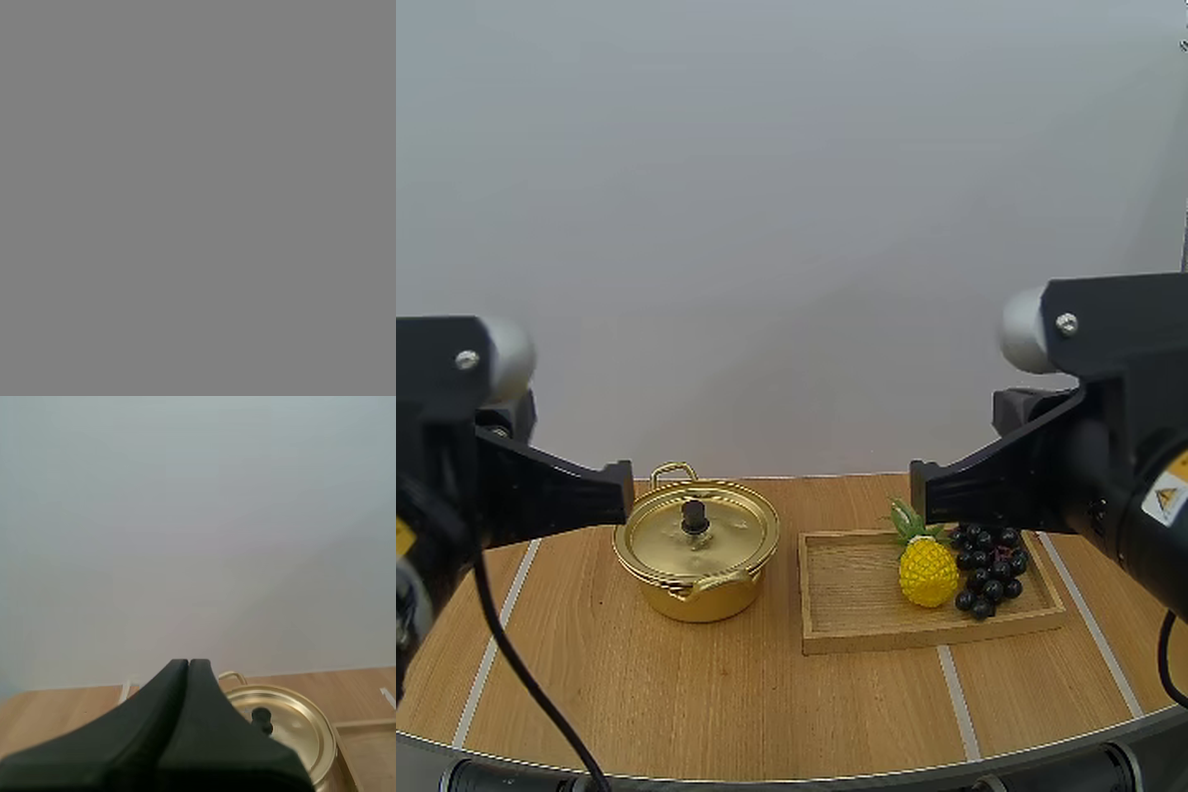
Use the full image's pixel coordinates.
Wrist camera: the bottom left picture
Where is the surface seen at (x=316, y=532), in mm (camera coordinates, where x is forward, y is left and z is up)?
(476, -182, 94)

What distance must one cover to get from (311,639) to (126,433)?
43.4cm

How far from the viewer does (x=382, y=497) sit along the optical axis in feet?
1.482

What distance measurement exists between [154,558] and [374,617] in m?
0.386

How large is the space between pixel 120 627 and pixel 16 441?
30.1cm

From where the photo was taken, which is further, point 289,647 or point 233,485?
point 289,647

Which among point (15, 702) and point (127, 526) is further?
point (15, 702)

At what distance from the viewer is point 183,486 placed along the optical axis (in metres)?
0.453

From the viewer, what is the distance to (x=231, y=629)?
0.548 m

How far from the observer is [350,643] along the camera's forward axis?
557mm

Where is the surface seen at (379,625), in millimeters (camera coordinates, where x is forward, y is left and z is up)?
(541, -320, -56)

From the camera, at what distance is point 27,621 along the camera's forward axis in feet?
1.798

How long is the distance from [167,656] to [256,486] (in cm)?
32.0

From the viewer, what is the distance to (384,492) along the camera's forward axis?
449 mm

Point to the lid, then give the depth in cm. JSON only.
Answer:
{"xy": [289, 722], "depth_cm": 38.9}

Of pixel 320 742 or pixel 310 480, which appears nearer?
pixel 320 742

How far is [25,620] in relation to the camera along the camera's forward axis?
547mm

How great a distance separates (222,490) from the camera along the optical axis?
1.490ft
